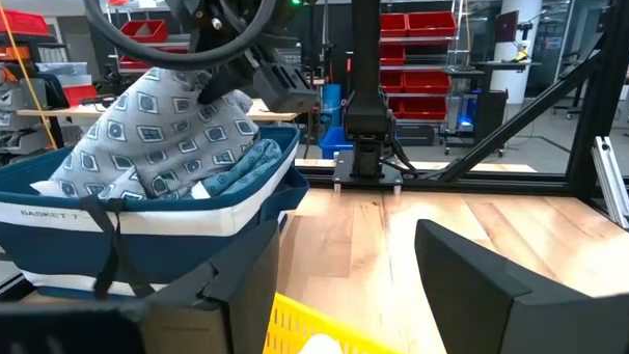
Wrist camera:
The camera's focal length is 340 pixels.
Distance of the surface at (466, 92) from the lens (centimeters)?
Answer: It's about 354.8 cm away.
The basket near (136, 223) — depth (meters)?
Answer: The camera is 0.273 m from the basket near (136, 223).
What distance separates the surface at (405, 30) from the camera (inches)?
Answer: 139.9 in from the camera.
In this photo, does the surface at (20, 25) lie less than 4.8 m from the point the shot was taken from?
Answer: Yes
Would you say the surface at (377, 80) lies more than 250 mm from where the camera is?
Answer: Yes
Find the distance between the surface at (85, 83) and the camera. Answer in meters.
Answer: I'd estimate 2.259 m.
